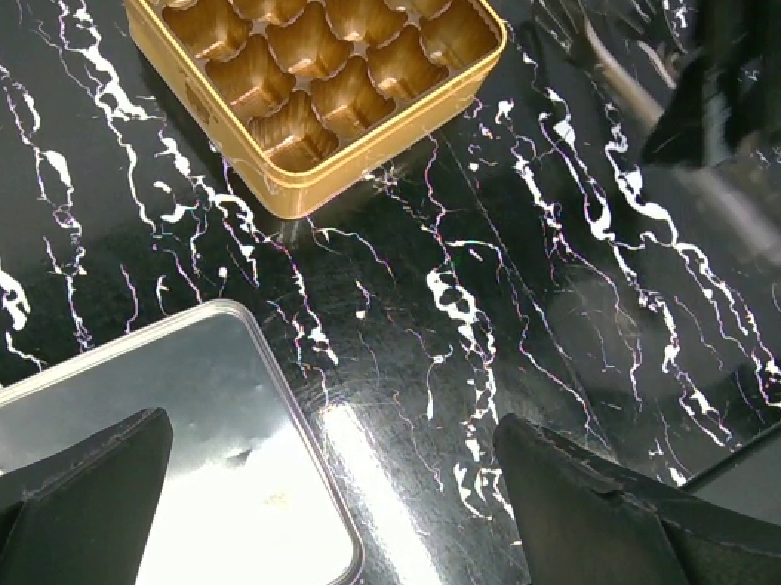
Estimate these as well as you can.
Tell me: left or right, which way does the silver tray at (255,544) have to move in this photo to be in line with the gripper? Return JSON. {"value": "right"}
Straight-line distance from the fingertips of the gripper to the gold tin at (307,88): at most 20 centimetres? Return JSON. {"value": false}
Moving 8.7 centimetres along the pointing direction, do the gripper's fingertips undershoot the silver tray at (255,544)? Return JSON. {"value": false}
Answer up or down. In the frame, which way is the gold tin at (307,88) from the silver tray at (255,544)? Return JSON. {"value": "up"}
